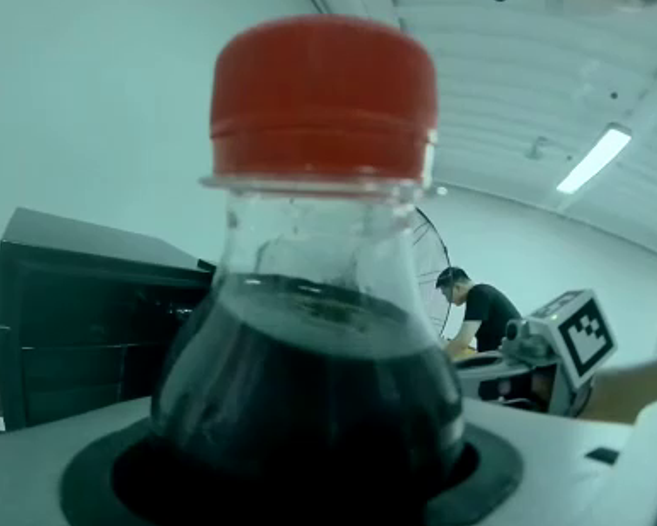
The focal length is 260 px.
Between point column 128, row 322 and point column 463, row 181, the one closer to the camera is point column 128, row 322.
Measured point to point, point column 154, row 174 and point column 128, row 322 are 0.64 m apart.
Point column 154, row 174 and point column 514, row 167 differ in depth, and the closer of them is point column 154, row 174.
